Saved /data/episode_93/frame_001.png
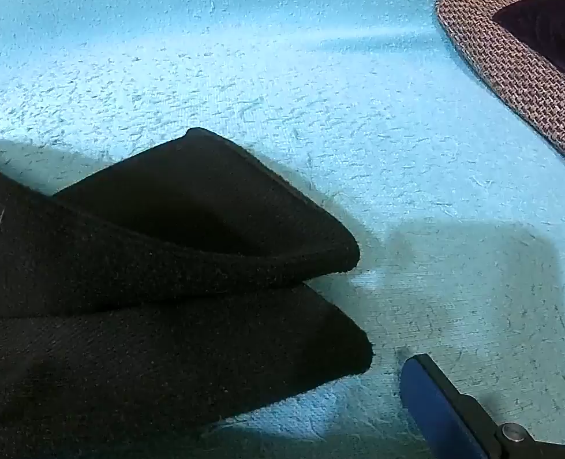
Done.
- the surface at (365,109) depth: 22 centimetres
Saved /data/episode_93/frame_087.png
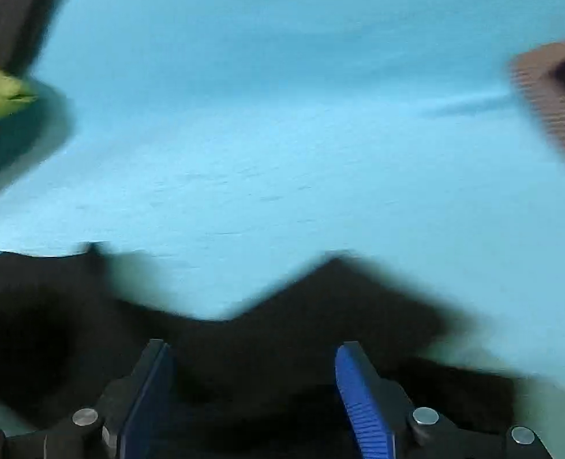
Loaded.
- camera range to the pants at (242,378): 21 centimetres
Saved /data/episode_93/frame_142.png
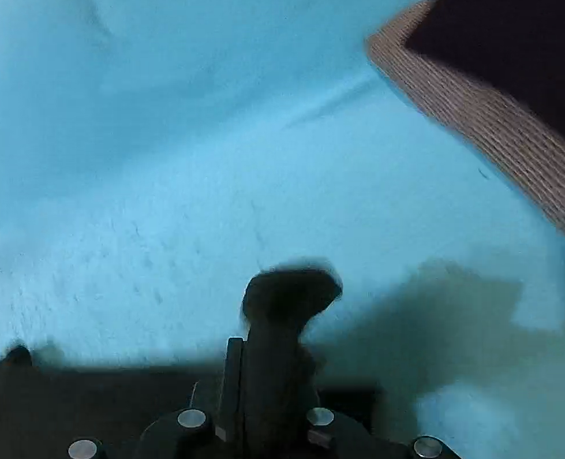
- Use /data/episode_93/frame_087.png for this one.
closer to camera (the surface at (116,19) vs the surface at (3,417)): the surface at (3,417)
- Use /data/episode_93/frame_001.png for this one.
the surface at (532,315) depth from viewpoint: 13 centimetres
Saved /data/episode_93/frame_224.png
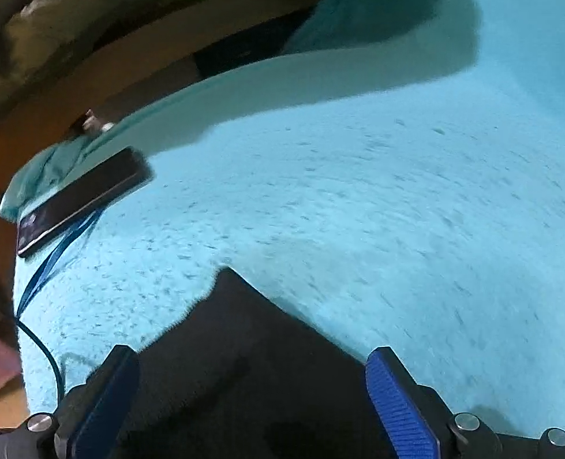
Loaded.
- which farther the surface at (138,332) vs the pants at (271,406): the surface at (138,332)
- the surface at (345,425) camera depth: 15 centimetres
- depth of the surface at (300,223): 26 centimetres
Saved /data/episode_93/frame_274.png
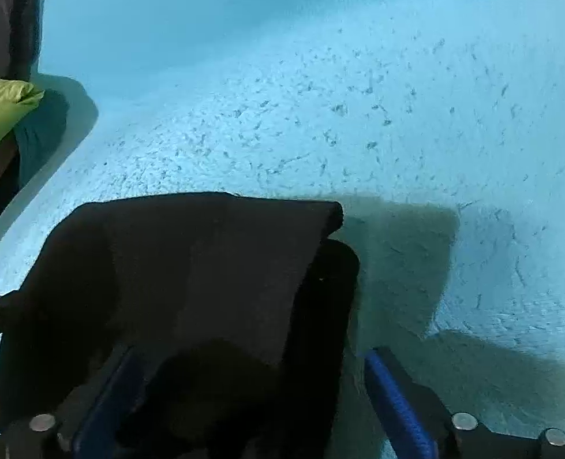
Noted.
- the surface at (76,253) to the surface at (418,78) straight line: 27 centimetres
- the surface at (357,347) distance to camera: 15 centimetres
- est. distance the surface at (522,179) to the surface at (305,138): 15 centimetres
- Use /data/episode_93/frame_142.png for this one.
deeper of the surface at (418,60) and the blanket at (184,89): the blanket at (184,89)
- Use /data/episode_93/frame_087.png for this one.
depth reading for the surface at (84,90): 61 centimetres
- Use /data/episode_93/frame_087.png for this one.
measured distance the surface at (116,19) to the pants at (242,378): 63 centimetres
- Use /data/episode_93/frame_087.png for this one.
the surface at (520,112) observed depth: 40 centimetres
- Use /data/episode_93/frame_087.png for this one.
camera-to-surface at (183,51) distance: 52 centimetres
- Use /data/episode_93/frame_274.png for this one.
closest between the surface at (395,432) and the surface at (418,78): the surface at (395,432)
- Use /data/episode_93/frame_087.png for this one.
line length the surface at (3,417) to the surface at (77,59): 66 centimetres
